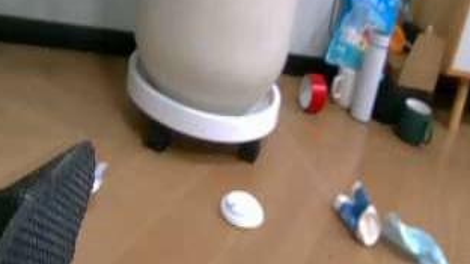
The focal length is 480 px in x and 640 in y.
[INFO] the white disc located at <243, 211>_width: 9.6 centimetres
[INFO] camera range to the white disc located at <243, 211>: 103.9 centimetres
